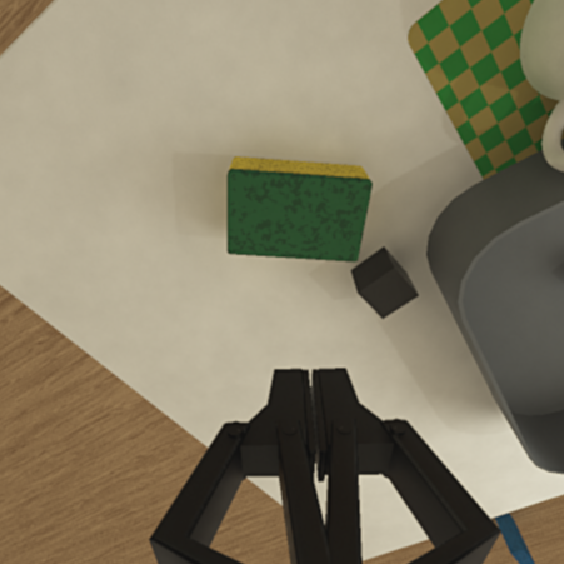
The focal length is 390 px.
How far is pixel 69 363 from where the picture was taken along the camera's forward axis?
1.644 metres

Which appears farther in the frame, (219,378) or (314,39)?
(219,378)

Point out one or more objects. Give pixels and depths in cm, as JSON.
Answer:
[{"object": "block", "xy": [383, 283], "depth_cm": 29.7}, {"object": "sponge", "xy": [297, 209], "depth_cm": 26.2}]

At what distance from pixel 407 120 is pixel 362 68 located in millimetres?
47

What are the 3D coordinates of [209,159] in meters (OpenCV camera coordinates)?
(-0.052, -0.088, 0.279)

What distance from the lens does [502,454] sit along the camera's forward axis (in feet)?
1.538

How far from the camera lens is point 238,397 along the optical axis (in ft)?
1.356

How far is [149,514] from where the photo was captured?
89.19 inches

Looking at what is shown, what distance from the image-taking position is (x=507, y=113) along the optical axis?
26.2 cm

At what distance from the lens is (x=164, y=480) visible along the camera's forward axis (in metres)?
2.094

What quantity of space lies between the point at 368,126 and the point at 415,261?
12.0cm

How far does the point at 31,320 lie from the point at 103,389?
41.8cm

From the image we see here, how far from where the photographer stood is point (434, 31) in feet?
0.773

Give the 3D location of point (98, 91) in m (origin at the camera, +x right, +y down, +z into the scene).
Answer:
(-0.121, -0.125, 0.255)

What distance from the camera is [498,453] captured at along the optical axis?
1.534 ft

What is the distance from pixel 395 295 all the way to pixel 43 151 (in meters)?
0.277
